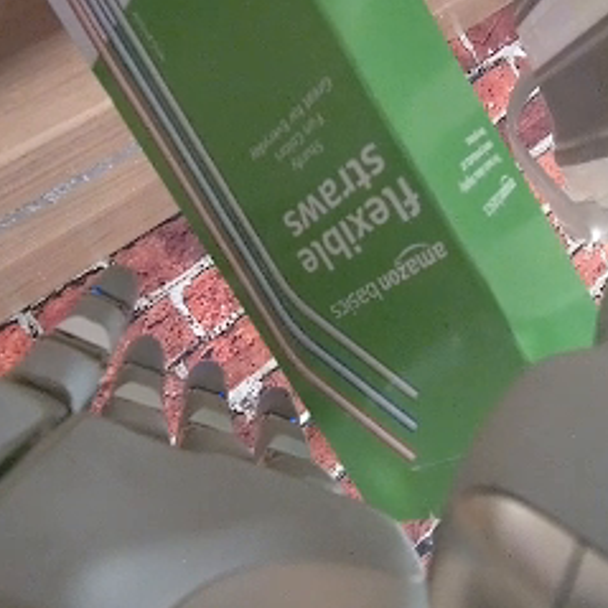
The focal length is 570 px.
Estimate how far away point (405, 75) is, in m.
0.138
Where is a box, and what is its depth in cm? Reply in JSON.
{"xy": [339, 169], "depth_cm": 14.1}
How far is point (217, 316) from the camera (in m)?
0.642
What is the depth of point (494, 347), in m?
0.139
